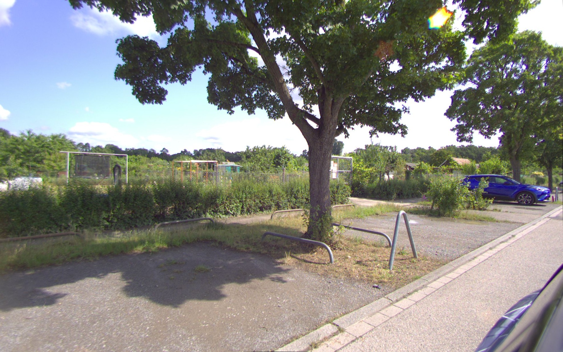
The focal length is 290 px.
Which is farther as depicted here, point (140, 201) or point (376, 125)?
point (140, 201)

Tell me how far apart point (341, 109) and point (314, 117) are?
0.70 m

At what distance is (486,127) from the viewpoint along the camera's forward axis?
18.1 m

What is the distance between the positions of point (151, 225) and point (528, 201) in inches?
697

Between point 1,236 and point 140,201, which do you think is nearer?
point 1,236

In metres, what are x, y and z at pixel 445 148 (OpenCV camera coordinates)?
(22.66, -3.11, 39.31)

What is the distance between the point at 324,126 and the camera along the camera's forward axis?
5.57 m

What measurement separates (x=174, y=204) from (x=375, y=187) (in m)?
13.7

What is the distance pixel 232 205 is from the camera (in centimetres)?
987

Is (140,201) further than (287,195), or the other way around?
(287,195)

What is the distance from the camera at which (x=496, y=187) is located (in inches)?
624

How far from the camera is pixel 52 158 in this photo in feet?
80.6

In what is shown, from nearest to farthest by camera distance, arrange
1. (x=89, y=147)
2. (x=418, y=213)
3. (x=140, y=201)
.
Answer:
(x=140, y=201)
(x=418, y=213)
(x=89, y=147)

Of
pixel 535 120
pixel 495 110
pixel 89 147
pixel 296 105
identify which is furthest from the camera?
pixel 89 147

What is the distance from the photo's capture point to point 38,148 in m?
29.7

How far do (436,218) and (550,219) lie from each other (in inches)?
141

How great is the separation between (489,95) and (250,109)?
618 inches

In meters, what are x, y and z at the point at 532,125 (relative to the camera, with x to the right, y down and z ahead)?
(13.67, -2.46, 15.62)

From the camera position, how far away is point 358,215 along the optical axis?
10106 millimetres

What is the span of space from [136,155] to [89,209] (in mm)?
68399

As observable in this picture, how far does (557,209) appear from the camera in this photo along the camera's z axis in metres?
12.5

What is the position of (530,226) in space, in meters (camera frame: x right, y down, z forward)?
(7.33, 1.51, 8.43)

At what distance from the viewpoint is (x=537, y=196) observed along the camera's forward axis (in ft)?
48.2
